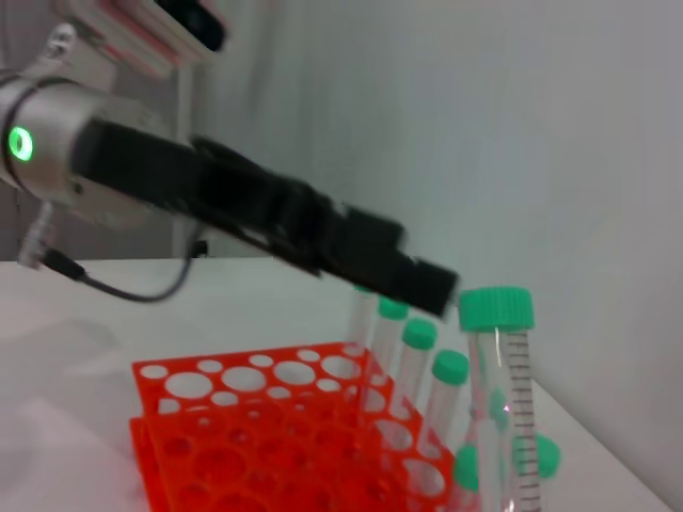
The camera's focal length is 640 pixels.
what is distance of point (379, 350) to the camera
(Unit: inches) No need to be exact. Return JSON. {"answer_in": 17}
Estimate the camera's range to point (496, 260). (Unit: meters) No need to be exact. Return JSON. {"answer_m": 0.62}
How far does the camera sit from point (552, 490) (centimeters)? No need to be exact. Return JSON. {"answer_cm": 45}
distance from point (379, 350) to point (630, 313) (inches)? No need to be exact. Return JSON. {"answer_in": 8}
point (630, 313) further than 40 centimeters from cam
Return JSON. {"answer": true}
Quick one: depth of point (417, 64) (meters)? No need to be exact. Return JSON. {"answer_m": 0.74}
